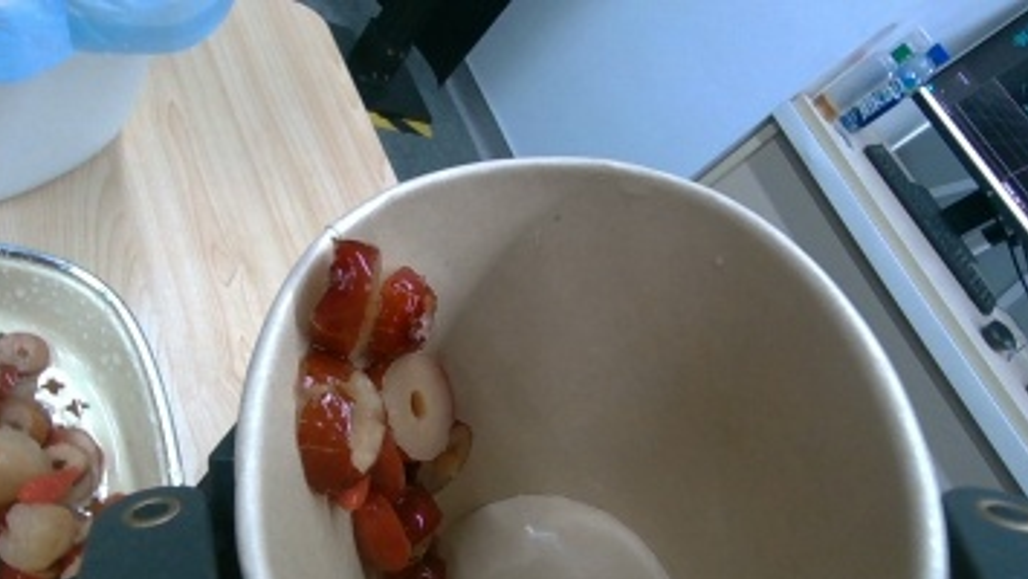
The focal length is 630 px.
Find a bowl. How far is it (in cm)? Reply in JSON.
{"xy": [693, 531], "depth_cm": 12.0}
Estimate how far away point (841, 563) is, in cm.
7.3
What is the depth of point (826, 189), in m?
1.218
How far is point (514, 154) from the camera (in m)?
1.772
